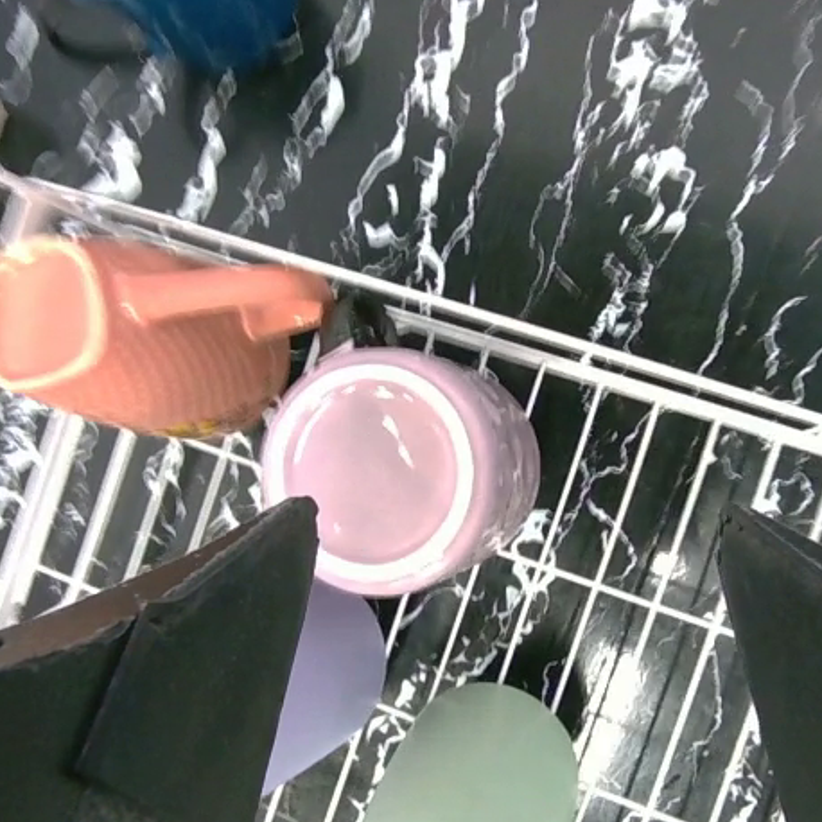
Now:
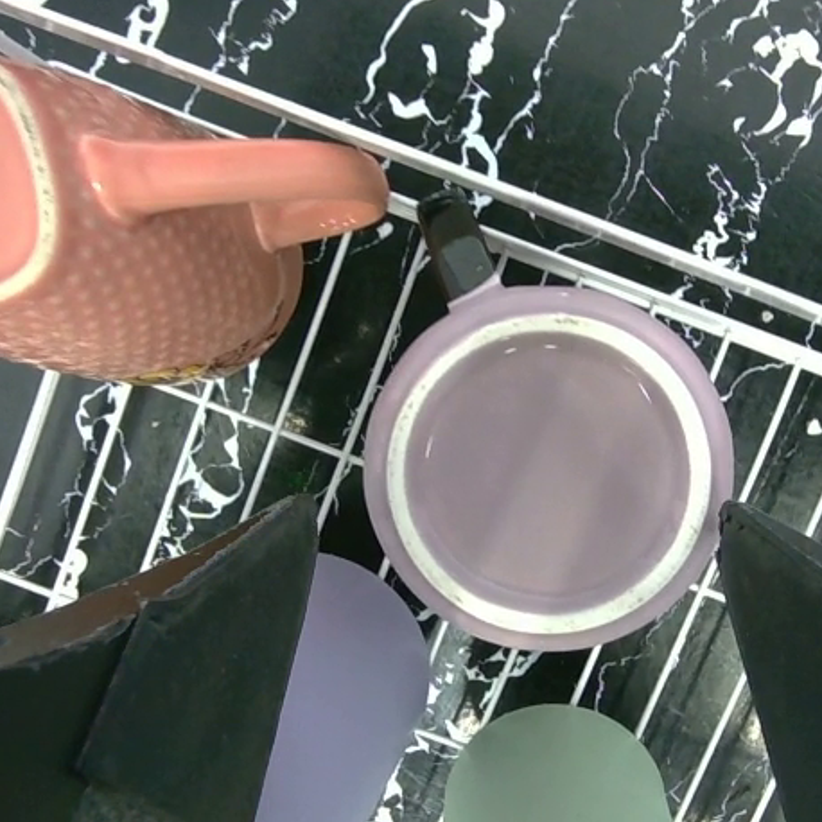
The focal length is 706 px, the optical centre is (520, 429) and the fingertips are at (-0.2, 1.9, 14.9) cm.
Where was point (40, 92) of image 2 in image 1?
[96, 255]
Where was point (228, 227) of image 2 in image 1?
[222, 325]
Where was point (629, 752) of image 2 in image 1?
[542, 727]
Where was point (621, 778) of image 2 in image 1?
[532, 749]
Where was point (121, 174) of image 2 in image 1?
[141, 296]
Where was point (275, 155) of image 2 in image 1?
[243, 276]
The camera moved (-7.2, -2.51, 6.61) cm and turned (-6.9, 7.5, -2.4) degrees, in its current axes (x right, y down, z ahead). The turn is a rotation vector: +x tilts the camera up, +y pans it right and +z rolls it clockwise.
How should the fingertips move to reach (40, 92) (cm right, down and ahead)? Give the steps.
In image 1: (96, 255)
Lens distortion: small
Without the rotation = (96, 255) rotated by (6.9, -7.5, 2.4) degrees = (-53, 117)
Disparity in x = -53 - 40 = -93 px
Pixels from centre = -53 - 520 = -573 px
Depth = (focal length × move right - pixels from centre × move ahead) / disparity = (706 × (-7.2) - (-573) × 6.61) / (-93) = (-5083.2 - (-3787.53)) / (-93) = -1295.67 / (-93) = 13.9 cm
Right of the camera ≈ -9.6 cm
Down from the camera ≈ -6.7 cm
Offset = (right, down, depth) - fingertips = (-9.6, -6.7, 13.9) - (-0.2, 1.9, 14.9) = (-9.4, -8.6, -1.0) cm
Would closing now pinch that exact spot? no
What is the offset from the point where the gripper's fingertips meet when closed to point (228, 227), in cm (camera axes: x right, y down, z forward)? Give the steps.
In image 1: (222, 325)
Lens distortion: small
Without the rotation = (222, 325) rotated by (6.9, -7.5, 2.4) degrees = (103, 210)
Disparity in x = 103 - 228 = -125 px
Pixels from centre = 103 - 520 = -417 px
Depth = (focal length × move right - pixels from centre × move ahead) / disparity = (706 × (-7.2) - (-417) × 6.61) / (-125) = (-5083.2 - (-2756.37)) / (-125) = -2326.83 / (-125) = 18.6 cm
Right of the camera = (x - centre x) × depth / focal length = (228 - 520) × 18.6 / 706 = -7.7 cm
Down from the camera = (y - centre y) × depth / focal length = (227 - 429) × 18.6 / 706 = -5.3 cm
Offset = (right, down, depth) - fingertips = (-7.7, -5.3, 18.6) - (-0.2, 1.9, 14.9) = (-7.5, -7.2, 3.7) cm
Would closing now pinch that exact spot? no
